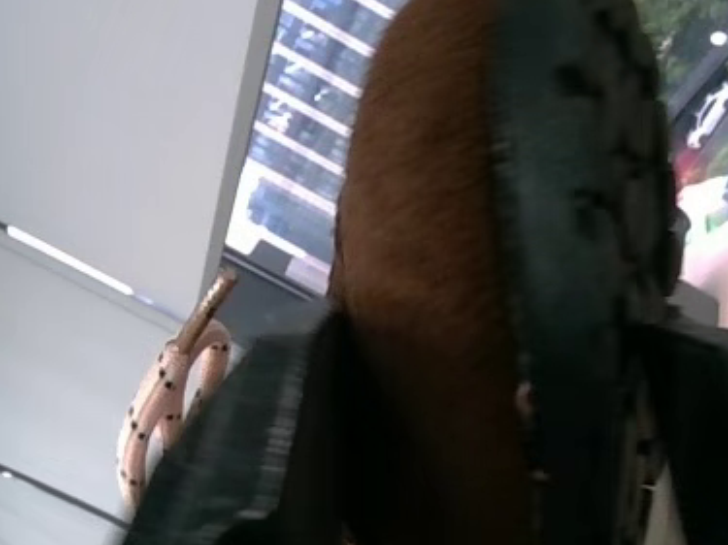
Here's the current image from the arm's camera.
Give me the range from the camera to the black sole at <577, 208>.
79 mm
